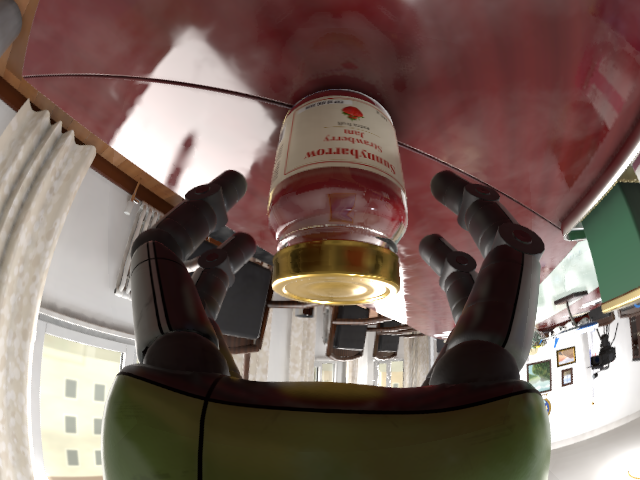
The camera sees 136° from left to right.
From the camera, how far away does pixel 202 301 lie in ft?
0.335

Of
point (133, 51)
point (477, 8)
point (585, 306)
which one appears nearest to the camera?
point (477, 8)

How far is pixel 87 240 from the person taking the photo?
1104 mm

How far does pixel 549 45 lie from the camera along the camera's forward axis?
81mm

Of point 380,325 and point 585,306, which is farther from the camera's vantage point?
point 380,325

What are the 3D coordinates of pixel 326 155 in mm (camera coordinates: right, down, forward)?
(3, -36, 111)

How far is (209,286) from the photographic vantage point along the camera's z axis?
0.112m

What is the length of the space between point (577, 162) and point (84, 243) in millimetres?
1778

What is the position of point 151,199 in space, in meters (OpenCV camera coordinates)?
(-1.121, -0.270, 1.547)

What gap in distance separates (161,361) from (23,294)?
1468mm

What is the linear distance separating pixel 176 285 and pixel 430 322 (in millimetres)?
1127

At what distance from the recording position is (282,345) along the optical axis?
280.0cm

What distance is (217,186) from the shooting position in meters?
0.107

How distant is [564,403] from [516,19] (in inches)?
290.57

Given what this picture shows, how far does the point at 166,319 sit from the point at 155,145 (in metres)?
0.185

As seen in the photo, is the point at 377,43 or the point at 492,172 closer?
the point at 377,43

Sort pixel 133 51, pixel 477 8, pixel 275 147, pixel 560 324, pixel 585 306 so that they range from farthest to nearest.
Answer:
pixel 560 324 → pixel 585 306 → pixel 275 147 → pixel 133 51 → pixel 477 8

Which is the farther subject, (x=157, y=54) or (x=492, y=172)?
(x=492, y=172)

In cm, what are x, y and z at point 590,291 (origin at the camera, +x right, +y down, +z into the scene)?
(102.9, 19.6, 64.7)

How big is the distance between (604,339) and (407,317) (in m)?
3.871

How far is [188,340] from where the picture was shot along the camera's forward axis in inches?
1.81

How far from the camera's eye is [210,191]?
0.337 feet

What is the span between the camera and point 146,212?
1450 millimetres
